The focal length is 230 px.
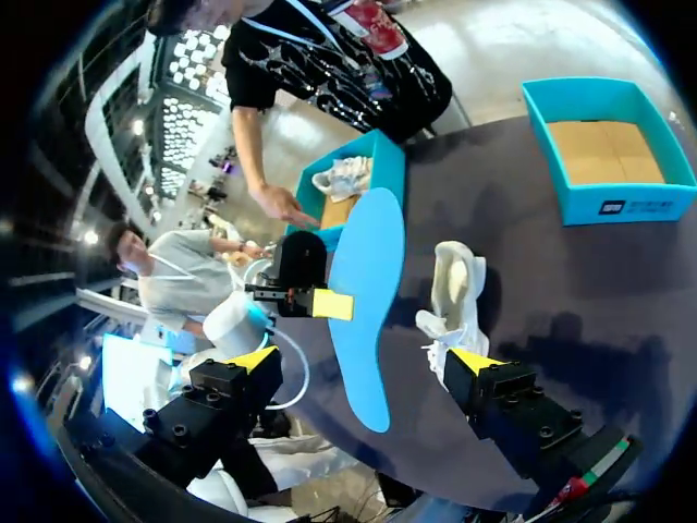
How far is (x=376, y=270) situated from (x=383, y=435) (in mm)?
515

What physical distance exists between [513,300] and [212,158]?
7.69 metres

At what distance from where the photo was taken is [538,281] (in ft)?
1.14

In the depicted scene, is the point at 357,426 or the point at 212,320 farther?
the point at 357,426

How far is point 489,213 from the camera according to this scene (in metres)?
0.45

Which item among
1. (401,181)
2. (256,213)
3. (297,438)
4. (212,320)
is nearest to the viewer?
(212,320)

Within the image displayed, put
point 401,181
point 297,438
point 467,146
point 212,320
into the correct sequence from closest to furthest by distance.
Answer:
point 212,320 < point 467,146 < point 401,181 < point 297,438

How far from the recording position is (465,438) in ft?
1.14

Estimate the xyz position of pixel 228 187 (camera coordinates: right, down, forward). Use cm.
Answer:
(-419.3, -247.0, 588.5)

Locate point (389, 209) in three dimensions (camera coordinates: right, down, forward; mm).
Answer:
(22, -51, 196)

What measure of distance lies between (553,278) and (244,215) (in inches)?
187.37

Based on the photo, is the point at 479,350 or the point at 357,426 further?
the point at 357,426

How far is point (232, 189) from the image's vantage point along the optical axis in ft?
17.94

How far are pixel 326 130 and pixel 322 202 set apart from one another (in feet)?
8.60

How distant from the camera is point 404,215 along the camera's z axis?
60.6cm

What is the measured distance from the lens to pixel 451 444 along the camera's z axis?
36.3 centimetres

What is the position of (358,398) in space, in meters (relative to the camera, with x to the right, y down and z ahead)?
(-0.005, 0.140, 0.219)

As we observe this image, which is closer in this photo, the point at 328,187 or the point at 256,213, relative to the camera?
the point at 328,187

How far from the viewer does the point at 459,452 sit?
0.34 metres

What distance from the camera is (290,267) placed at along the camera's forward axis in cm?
27.6

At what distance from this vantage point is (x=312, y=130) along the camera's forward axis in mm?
3164

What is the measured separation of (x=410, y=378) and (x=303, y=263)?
14.76 inches

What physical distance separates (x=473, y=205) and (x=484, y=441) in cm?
52.6
